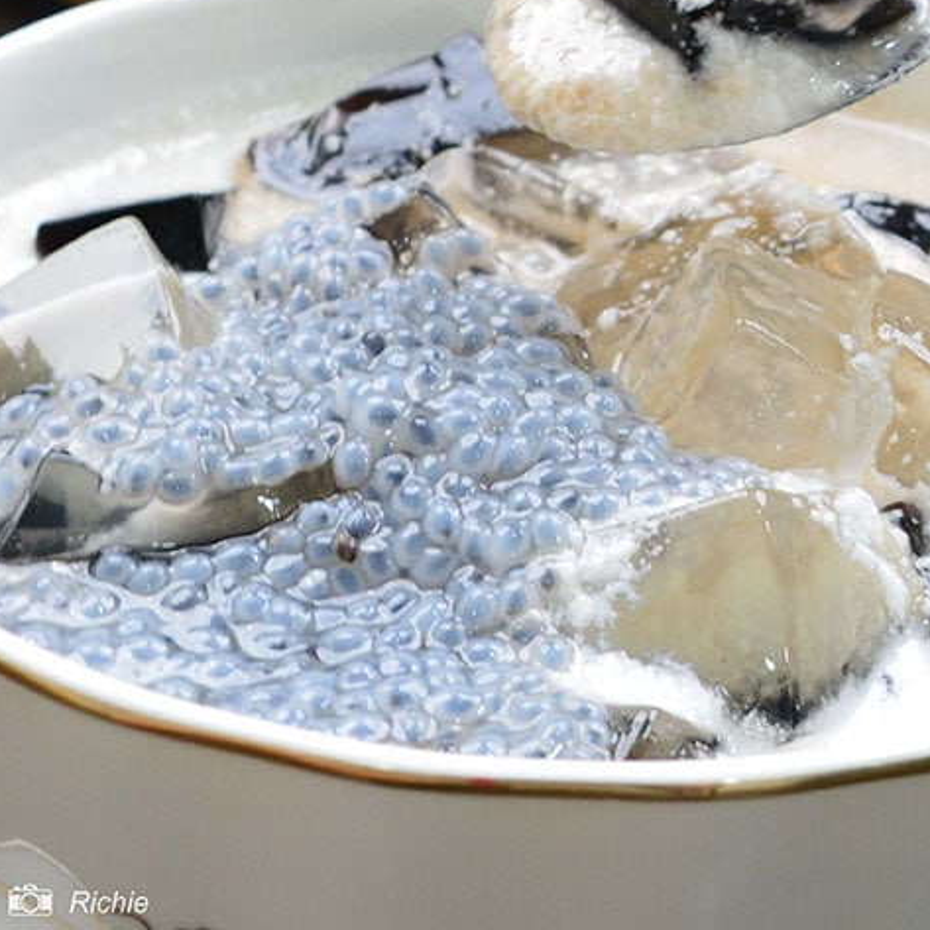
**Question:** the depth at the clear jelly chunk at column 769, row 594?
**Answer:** 11.0 inches

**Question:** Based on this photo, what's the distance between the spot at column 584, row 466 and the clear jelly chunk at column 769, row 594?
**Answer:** 0.9 inches

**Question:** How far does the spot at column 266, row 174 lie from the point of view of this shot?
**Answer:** 14.0 inches

